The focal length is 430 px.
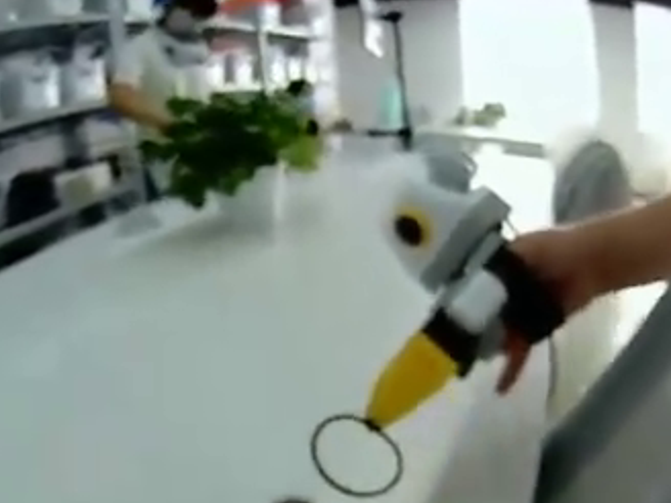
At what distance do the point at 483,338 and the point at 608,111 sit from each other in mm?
5347

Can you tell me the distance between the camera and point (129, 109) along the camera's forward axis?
1399 millimetres

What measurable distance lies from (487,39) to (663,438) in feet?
17.972

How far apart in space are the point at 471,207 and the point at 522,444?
0.190m

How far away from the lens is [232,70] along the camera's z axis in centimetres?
336.5

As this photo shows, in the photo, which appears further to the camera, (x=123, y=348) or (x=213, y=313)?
(x=213, y=313)

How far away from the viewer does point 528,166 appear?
1.584m

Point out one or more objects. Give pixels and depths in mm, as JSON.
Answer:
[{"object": "person", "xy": [168, 33], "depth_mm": 1481}, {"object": "plant", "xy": [228, 146], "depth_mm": 811}]

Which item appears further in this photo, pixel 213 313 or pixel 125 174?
pixel 125 174

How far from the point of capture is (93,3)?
2092mm

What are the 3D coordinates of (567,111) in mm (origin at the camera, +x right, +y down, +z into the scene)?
(2705, -1763, 4439)

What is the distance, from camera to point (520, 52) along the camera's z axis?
450.3 centimetres

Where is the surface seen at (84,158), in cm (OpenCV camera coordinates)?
(-169.3, -72.4, 262.6)

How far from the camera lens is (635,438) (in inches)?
8.56

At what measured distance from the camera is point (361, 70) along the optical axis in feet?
16.705

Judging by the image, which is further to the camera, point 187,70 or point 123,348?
point 187,70

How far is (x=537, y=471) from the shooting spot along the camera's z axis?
268 mm

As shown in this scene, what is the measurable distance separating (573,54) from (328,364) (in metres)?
5.355
